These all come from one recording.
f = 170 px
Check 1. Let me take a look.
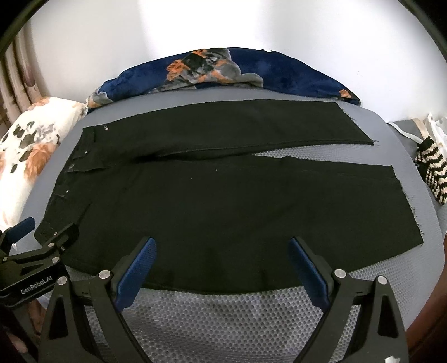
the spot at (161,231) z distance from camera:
200mm
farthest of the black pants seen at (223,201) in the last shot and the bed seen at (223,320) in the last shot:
the black pants
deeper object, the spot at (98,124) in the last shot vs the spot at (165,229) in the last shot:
the spot at (98,124) in the last shot
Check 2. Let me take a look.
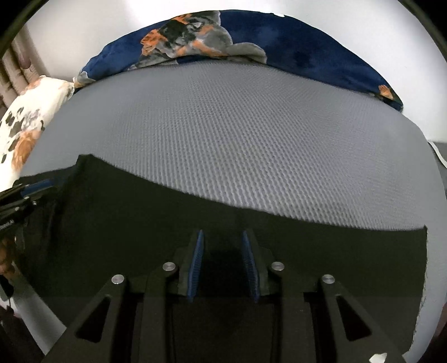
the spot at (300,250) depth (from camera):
126mm
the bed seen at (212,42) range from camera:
243mm
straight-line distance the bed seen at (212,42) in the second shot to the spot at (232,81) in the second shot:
110mm
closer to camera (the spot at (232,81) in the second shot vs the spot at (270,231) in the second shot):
the spot at (270,231) in the second shot
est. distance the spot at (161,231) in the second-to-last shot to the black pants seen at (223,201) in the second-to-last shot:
88mm
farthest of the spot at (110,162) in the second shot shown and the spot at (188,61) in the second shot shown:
the spot at (188,61) in the second shot shown
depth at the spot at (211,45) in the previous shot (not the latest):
419mm
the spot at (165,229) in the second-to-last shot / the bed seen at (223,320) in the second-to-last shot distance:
127mm
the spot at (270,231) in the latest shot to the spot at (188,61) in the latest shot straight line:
384mm
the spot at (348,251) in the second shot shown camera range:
118mm
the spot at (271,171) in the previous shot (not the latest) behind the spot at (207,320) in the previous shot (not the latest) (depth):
111mm
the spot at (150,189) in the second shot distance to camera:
163mm
